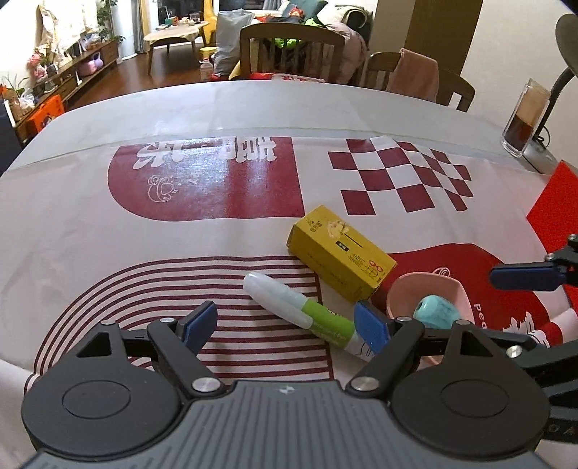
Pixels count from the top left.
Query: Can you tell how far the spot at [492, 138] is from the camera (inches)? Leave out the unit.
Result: 16.8
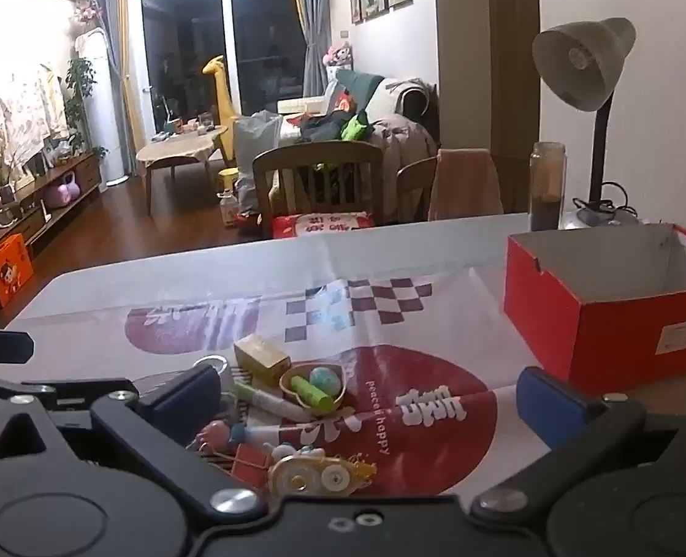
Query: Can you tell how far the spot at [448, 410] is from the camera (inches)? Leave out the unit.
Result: 16.6
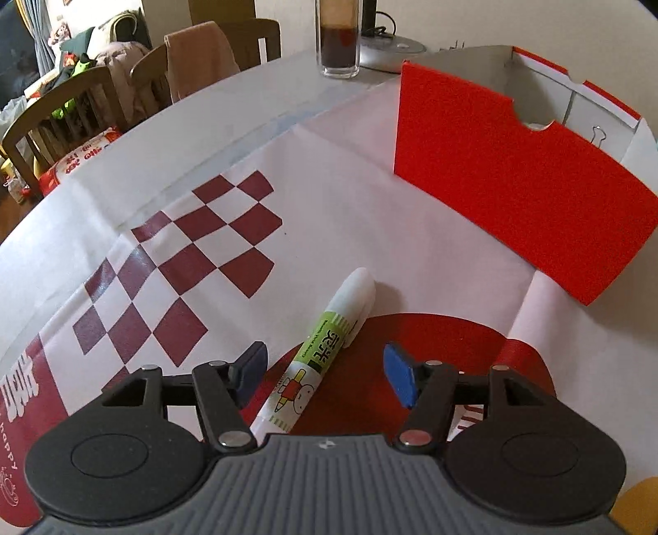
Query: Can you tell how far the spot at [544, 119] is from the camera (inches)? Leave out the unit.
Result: 12.3
